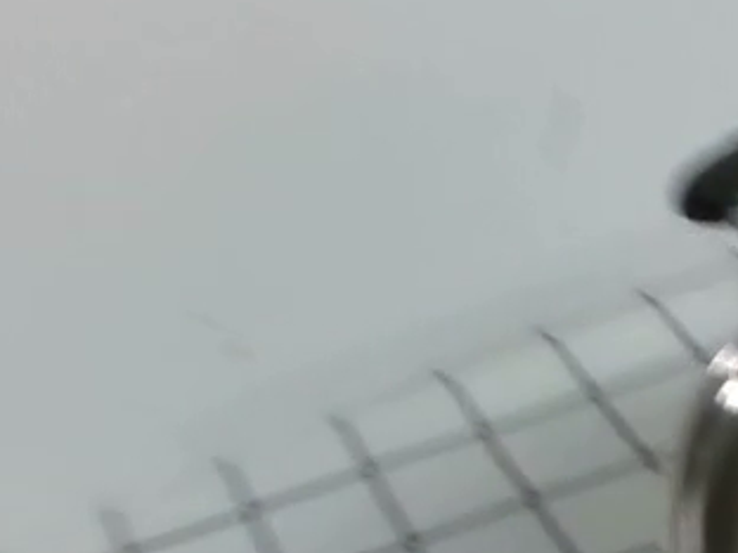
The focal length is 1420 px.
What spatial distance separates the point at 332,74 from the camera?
490 millimetres

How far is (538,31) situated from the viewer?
1.716 feet

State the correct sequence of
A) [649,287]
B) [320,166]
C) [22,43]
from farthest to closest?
[649,287] → [320,166] → [22,43]

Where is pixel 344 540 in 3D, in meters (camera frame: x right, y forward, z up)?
(-0.009, 0.535, -0.100)

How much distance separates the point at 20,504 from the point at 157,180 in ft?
0.460

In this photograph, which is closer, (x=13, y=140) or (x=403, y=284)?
(x=13, y=140)

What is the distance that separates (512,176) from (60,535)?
22.3cm

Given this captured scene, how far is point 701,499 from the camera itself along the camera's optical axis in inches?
13.66

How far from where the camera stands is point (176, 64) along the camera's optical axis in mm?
458

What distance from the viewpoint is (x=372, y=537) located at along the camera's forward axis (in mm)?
535

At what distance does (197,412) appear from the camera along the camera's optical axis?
1.794ft

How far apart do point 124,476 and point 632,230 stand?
9.37 inches

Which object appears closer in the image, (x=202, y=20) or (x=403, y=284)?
(x=202, y=20)

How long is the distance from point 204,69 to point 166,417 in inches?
5.68

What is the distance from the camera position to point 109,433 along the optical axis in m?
0.532

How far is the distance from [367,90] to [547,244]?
0.127 m

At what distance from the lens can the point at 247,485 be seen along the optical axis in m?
0.563

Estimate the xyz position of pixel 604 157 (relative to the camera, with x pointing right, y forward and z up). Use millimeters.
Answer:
(94, 578, 48)

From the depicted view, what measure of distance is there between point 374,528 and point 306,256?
0.351ft

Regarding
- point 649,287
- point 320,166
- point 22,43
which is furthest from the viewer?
point 649,287

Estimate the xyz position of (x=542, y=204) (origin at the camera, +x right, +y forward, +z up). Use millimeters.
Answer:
(70, 576, 29)

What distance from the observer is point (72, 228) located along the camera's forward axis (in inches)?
18.70
